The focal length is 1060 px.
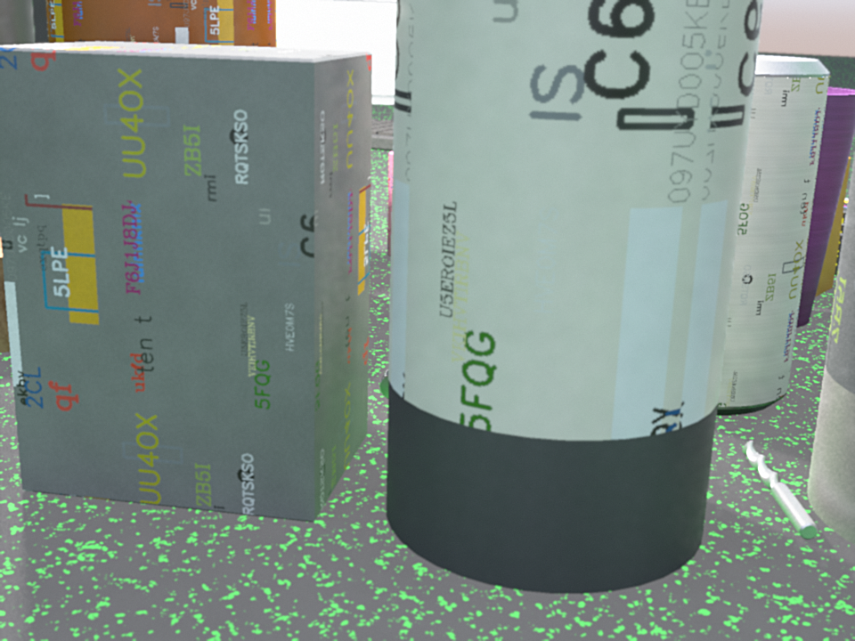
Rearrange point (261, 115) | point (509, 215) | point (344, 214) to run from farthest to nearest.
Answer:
point (344, 214) → point (261, 115) → point (509, 215)

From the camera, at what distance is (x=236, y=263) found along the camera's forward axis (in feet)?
0.883

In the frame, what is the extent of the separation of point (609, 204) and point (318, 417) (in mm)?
100

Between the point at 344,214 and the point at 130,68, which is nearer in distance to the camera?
the point at 130,68

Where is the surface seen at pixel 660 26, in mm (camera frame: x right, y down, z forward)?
(48, -61, 219)

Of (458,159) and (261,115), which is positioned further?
(261,115)

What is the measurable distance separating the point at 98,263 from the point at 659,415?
0.148 m

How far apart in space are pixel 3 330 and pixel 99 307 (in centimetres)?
15.8

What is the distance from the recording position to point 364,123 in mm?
308

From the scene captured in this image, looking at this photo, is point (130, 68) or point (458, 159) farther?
point (130, 68)

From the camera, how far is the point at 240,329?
27.4cm

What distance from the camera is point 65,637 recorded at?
23.1 cm

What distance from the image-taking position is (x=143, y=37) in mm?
326

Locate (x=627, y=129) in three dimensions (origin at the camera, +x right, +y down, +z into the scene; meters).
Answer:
(0.042, -0.041, 0.224)

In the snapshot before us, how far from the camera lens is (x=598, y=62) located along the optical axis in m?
0.220

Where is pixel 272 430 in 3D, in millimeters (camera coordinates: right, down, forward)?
(-41, 29, 280)

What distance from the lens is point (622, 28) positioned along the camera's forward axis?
8.59 inches

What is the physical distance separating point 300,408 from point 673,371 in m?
0.096

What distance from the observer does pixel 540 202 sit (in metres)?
0.229

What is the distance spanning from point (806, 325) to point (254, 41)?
28.8cm

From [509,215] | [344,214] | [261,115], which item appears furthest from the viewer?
[344,214]

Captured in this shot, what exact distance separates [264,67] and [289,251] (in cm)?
4.5

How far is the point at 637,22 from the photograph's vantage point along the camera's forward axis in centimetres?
21.8
